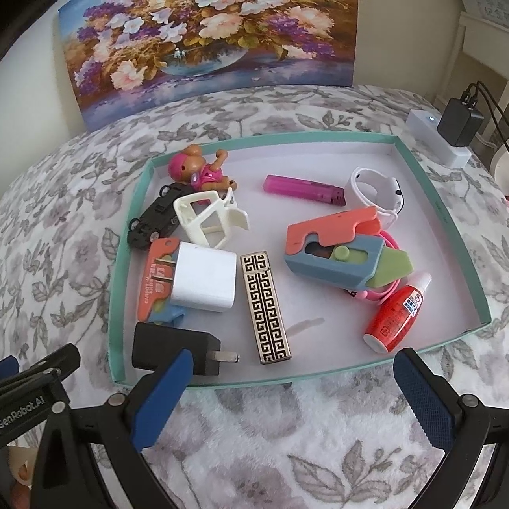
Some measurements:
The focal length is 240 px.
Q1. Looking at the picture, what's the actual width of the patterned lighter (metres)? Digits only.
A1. 0.020

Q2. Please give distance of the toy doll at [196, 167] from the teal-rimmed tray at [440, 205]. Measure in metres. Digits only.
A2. 0.239

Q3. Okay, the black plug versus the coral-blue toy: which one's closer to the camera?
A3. coral-blue toy

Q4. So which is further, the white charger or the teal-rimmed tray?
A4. teal-rimmed tray

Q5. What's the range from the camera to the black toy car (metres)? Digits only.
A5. 0.184

